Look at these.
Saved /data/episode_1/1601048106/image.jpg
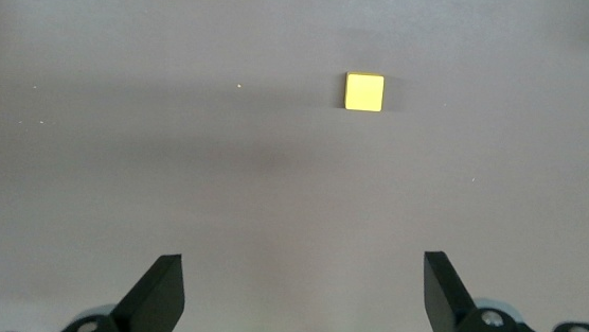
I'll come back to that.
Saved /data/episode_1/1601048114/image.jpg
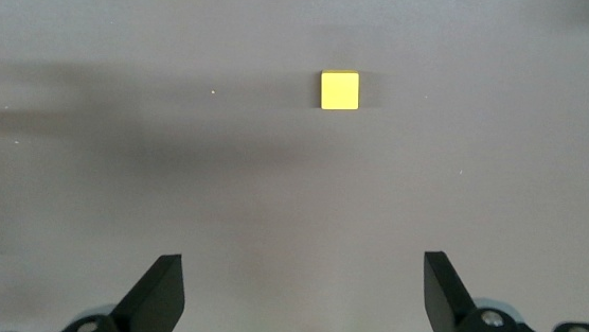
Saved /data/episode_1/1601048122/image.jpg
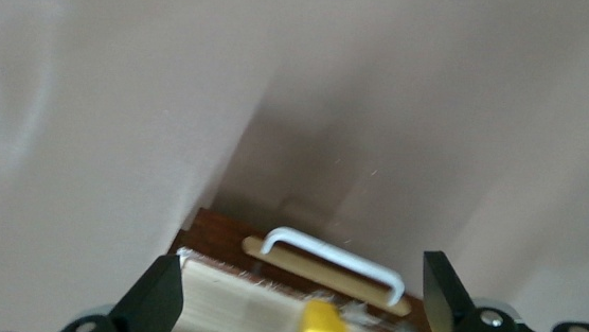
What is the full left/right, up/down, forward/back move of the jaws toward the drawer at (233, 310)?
105 mm to the left, 222 mm down and 312 mm forward, gripper frame.

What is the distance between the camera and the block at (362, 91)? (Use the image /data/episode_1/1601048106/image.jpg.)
That's 570 mm.

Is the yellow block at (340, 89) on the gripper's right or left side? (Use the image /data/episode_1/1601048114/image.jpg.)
right

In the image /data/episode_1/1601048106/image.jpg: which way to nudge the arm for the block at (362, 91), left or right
Right, as far as I can tell.

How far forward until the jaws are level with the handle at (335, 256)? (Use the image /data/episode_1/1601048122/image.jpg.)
Around 273 mm forward.

